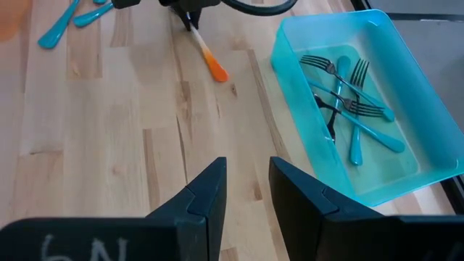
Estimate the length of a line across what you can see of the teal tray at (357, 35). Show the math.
Physical size ≈ 19.5 cm
Opposite edges: (296, 126), (424, 76)
Size in pixels = sqrt((424 - 296)^2 + (126 - 76)^2) = 137 px
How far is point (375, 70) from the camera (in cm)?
39.0
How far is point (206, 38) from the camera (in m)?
0.360
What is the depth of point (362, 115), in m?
0.355
